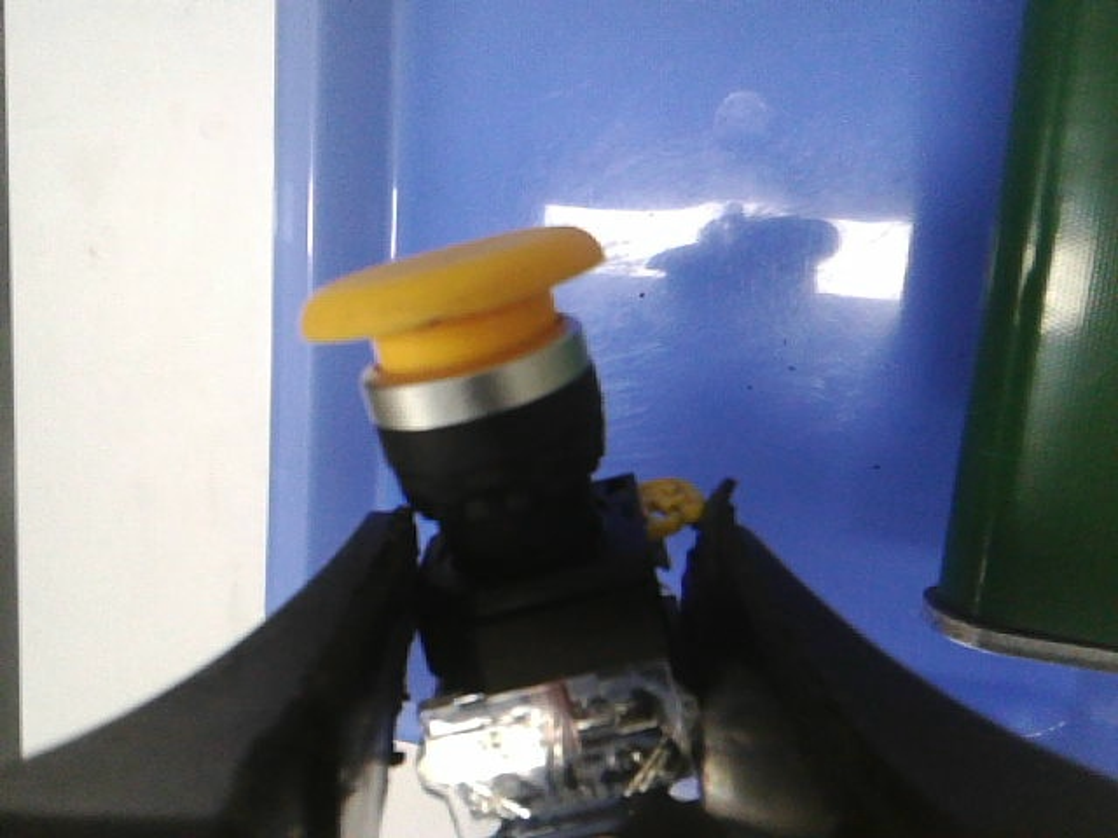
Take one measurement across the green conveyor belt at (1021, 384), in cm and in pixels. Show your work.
Actual size ≈ 13.0 cm
Endpoints: (1021, 39), (1021, 655)
Size in the image = 655 - 39 = 616 px
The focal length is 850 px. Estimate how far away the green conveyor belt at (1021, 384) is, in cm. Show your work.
Depth = focal length × actual size / size in the image = 850 × 13.0 / 616 = 17.9 cm
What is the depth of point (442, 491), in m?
0.107
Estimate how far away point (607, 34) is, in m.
0.255
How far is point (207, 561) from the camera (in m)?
0.327
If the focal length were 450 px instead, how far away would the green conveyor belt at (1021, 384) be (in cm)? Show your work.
Depth = focal length × actual size / size in the image = 450 × 13.0 / 616 = 9.5 cm
